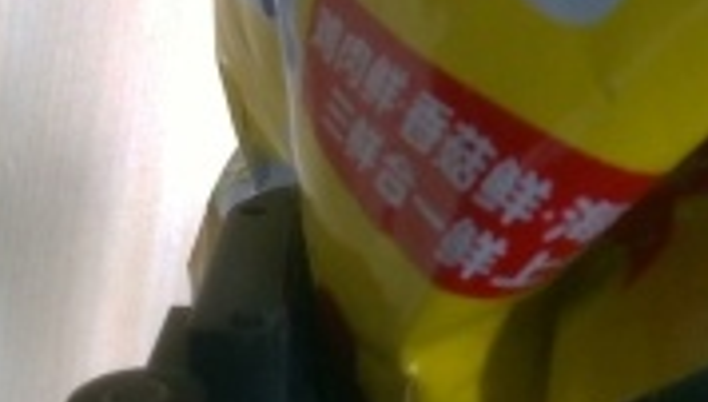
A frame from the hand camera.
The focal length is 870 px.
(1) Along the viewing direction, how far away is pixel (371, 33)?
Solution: 6.1 cm
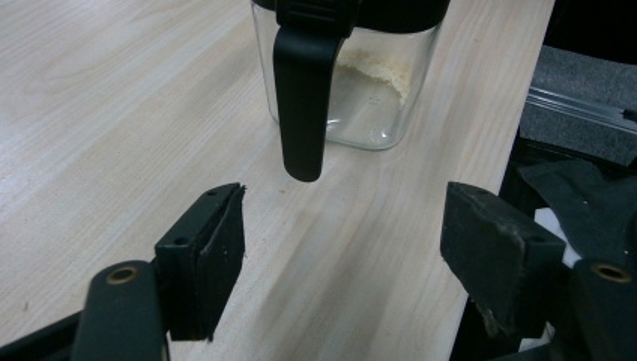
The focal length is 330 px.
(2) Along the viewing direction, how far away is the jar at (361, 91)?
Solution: 13.2 cm
